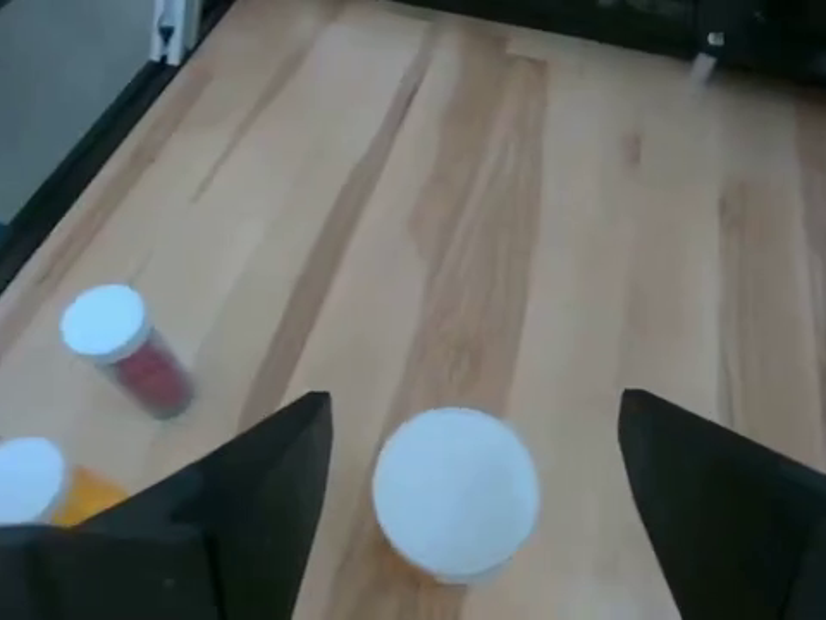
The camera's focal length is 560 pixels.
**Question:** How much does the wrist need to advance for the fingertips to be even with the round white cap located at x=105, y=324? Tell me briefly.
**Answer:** About 6.8 centimetres.

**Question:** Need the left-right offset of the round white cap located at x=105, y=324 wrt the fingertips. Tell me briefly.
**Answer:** That's 10.7 centimetres left.

